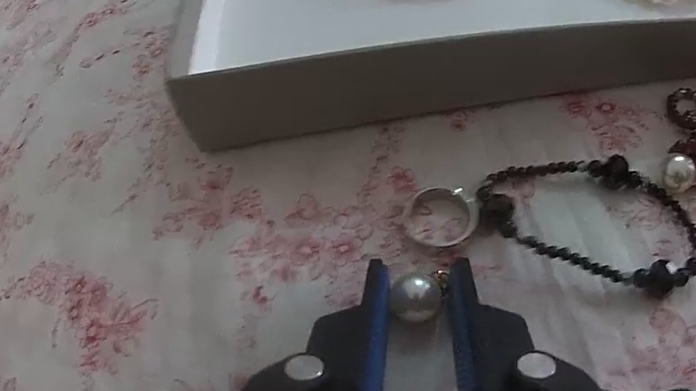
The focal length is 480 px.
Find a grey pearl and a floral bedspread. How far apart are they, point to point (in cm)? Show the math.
Grey pearl: pixel (414, 296), depth: about 11.8 cm
Floral bedspread: pixel (20, 253), depth: about 12.8 cm
Gap across the image: about 14.3 cm
Depth gap = 12.8 - 11.8 = 1.0 cm
Straight-line distance = sqrt(gap across the image^2 + depth gap^2) = sqrt(14.3^2 + 1.0^2) = 14.3 cm
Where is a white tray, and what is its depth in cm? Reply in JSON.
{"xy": [292, 41], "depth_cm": 19.3}
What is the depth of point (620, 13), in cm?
20.8
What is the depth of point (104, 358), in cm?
11.0
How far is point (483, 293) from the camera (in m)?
0.13
